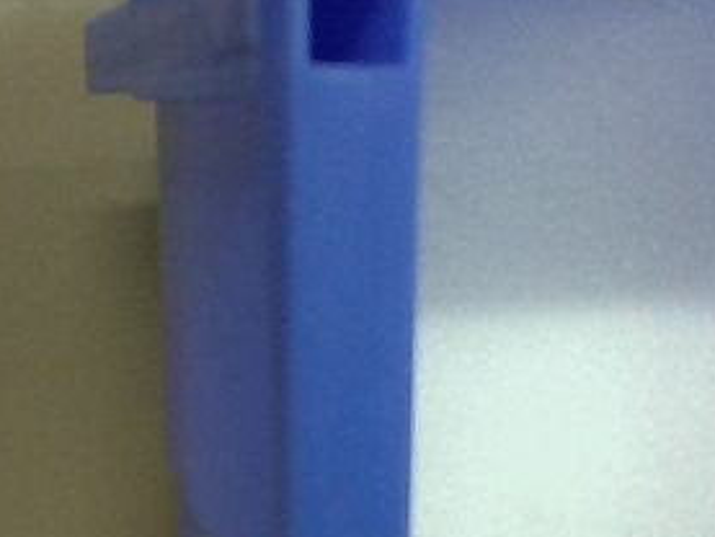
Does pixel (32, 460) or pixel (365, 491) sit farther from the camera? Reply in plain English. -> I'd go with pixel (32, 460).
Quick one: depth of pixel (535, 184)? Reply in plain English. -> It's about 10.6 in away.
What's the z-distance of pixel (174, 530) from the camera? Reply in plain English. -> About 11.5 in from the camera.
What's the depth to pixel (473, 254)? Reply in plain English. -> I'd say 10.5 in.
